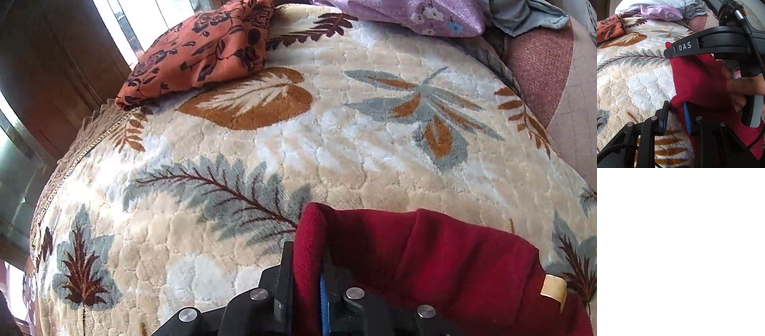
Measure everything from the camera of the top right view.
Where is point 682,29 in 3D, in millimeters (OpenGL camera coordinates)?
(9, 279, -343)

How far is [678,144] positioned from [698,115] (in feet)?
0.209

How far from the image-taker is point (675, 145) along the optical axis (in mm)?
95

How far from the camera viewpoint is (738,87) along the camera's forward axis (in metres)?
0.081

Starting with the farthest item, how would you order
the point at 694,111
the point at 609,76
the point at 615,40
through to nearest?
the point at 615,40, the point at 609,76, the point at 694,111

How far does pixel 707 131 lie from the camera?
58 mm

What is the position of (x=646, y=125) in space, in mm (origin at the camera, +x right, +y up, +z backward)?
(-32, -40, -63)

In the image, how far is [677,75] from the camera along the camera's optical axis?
0.465 feet

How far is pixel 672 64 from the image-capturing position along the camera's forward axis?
0.499ft

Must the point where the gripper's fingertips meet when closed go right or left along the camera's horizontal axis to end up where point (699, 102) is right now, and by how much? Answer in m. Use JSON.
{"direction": "right", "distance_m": 0.038}

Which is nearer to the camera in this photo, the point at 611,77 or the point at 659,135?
the point at 659,135

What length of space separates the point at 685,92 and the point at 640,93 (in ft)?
0.246

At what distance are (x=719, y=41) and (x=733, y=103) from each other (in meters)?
0.092

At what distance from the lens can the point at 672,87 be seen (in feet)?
0.505

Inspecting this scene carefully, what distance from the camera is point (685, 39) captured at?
0.068 meters

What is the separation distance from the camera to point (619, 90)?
10.9cm

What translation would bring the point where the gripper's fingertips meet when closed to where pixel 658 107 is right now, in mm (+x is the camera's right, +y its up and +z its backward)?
(-27, -2, 7)

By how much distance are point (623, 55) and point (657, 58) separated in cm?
9.2

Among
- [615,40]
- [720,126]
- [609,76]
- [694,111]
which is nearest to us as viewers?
[720,126]

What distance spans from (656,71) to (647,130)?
12.7 cm

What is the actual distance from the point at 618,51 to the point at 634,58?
0.070 meters

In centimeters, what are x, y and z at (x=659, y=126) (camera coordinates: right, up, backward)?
(-2.0, -4.3, -6.9)

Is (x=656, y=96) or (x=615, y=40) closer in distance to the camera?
(x=656, y=96)

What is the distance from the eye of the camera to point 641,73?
14.5 centimetres

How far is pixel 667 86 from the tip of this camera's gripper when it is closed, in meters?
0.042

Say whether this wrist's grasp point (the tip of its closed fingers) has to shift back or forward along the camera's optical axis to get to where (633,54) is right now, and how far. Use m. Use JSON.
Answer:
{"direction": "forward", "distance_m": 0.035}

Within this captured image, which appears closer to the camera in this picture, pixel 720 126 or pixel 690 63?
pixel 720 126
